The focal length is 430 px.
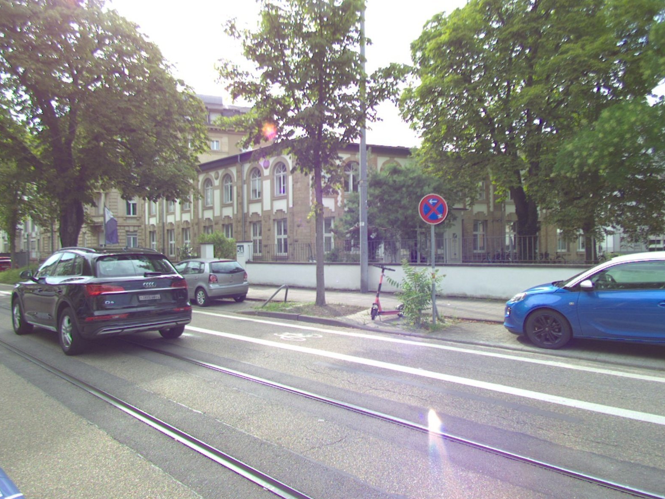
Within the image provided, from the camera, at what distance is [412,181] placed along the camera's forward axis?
2002cm

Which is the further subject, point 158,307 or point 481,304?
point 481,304

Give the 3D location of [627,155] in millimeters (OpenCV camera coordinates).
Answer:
(11151, -3467, 16532)

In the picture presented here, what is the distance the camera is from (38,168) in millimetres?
22294

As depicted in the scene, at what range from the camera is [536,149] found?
22.1 m

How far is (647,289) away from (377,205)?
46.9 ft

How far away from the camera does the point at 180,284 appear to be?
5.77 m

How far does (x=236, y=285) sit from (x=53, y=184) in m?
16.1

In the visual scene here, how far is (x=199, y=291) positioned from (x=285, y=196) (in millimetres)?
20646

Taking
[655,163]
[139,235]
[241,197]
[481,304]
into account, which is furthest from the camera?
[139,235]

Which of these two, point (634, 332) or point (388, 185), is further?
point (388, 185)

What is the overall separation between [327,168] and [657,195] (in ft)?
43.4

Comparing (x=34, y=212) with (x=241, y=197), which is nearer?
(x=241, y=197)

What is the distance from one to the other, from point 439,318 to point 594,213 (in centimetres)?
1236

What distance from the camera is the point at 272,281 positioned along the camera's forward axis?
17.9m

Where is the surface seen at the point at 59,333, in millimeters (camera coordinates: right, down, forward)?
(-5268, 1572, 8018)

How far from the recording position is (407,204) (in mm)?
19994

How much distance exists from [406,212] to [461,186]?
3238 millimetres

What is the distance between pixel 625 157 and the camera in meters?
14.7

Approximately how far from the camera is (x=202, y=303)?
19.4ft

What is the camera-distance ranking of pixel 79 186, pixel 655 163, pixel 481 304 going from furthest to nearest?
pixel 79 186 → pixel 655 163 → pixel 481 304

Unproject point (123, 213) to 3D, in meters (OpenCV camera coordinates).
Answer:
(-23.03, -3.87, 45.83)

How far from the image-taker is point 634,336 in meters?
6.15
